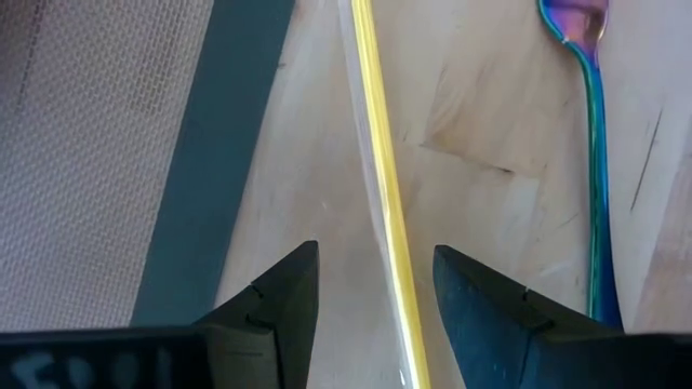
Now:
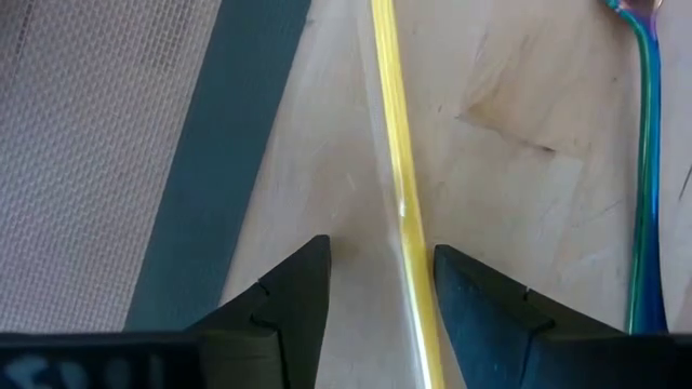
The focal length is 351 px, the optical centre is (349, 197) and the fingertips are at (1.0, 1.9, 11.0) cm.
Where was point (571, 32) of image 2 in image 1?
[523, 63]
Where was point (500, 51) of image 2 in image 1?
[458, 83]
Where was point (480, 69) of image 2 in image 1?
[441, 100]
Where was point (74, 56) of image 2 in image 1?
[70, 105]
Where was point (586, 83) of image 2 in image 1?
[539, 108]
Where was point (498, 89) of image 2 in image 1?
[458, 118]
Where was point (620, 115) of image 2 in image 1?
[572, 136]
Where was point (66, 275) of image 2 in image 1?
[69, 285]
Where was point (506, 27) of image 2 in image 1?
[463, 62]
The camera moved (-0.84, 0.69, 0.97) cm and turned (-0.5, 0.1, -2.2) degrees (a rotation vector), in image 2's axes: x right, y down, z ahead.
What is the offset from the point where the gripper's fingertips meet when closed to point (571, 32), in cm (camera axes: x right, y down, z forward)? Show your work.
Match in image 1: (523, 63)
Lens distortion: small
Without the rotation = (523, 63) rotated by (0.5, -0.1, 2.2) degrees = (528, 66)
Disparity in x = 528 − 571 = -43 px
Pixels from centre = 528 − 349 = 179 px
Depth = (focal length × move right − pixels from centre × move ahead) / disparity = (351 × (-0.84) − 179 × 0.97) / (-43) = (-294.84 − 173.63) / (-43) = -468.47 / (-43) = 10.9 cm
Right of the camera = (x − centre x) × depth / focal length = (571 − 349) × 10.9 / 351 = 6.9 cm
Down from the camera = (y − centre y) × depth / focal length = (32 − 197) × 10.9 / 351 = -5.1 cm
From the fingertips = (right, down, depth) − fingertips = (6.9, -5.1, 10.9) − (1.0, 1.9, 11.0) = (5.9, -7.0, -0.1) cm
If I closed now, would that point be between the fingertips? no
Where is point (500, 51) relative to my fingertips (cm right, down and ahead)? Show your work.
Match in image 1: (458, 83)
Lens distortion: small
Without the rotation = (458, 83) rotated by (0.5, -0.1, 2.2) degrees = (462, 84)
Disparity in x = 462 − 500 = -38 px
Pixels from centre = 462 − 349 = 113 px
Depth = (focal length × move right − pixels from centre × move ahead) / disparity = (351 × (-0.84) − 113 × 0.97) / (-38) = (-294.84 − 109.61) / (-38) = -404.45 / (-38) = 10.6 cm
Right of the camera = (x − centre x) × depth / focal length = (500 − 349) × 10.6 / 351 = 4.6 cm
Down from the camera = (y − centre y) × depth / focal length = (51 − 197) × 10.6 / 351 = -4.4 cm
From the fingertips = (right, down, depth) − fingertips = (4.6, -4.4, 10.6) − (1.0, 1.9, 11.0) = (3.6, -6.3, -0.4) cm
If I closed now, would that point be between the fingertips? no
